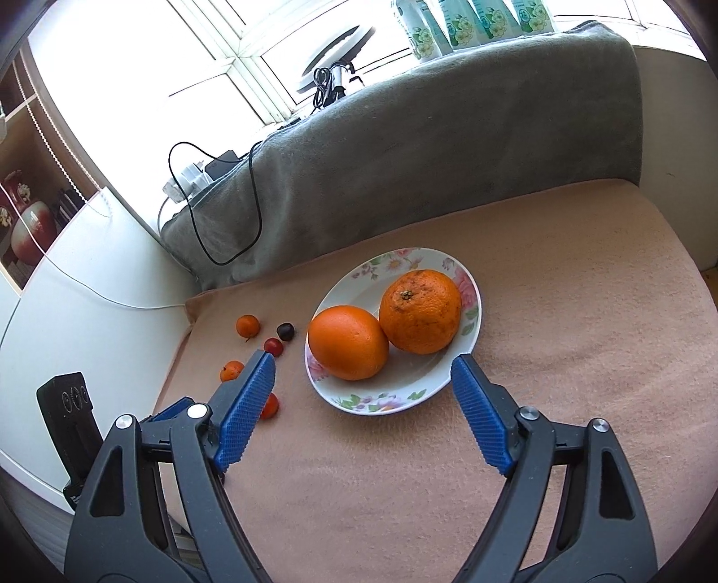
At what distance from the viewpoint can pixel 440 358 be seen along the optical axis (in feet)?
0.712

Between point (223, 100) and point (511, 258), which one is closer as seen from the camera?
point (511, 258)

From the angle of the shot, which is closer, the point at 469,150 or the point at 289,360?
the point at 469,150

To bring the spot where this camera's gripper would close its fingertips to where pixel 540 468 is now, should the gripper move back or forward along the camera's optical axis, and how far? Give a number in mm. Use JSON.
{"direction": "back", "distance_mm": 82}

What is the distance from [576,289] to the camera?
192 mm

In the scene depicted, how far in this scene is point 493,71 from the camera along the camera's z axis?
7.12 inches

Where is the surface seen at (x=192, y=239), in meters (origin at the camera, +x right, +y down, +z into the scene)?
(-0.331, -0.085, 0.467)

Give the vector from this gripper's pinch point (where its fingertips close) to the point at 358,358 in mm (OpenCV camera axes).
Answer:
(-3, 26, 92)

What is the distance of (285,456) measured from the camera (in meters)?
0.235

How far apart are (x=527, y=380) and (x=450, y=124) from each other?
245mm

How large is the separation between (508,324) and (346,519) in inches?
8.54

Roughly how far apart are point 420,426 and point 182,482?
0.193m

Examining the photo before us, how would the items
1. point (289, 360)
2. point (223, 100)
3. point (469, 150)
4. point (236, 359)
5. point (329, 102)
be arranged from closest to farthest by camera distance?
point (469, 150)
point (329, 102)
point (289, 360)
point (236, 359)
point (223, 100)

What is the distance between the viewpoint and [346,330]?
0.749 feet

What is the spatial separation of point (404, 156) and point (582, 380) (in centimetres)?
27.2

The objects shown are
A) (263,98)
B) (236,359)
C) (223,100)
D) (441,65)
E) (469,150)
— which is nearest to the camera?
(441,65)

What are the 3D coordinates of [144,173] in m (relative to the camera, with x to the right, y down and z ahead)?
(-0.512, -0.258, 0.466)

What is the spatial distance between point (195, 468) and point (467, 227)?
12.80 inches

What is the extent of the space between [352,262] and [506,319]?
0.221 metres

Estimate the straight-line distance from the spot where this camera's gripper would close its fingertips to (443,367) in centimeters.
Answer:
10.3

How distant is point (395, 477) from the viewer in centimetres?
17.6

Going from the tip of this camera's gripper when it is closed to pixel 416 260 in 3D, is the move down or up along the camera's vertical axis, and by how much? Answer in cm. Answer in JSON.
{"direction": "up", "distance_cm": 6.1}

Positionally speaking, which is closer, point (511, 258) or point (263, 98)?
point (511, 258)

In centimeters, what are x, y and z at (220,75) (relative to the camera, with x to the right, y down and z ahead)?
(-54.5, -80.7, 74.4)

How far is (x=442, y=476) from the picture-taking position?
160 mm

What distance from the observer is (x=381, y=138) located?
26.2 centimetres

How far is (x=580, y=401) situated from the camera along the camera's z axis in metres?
0.138
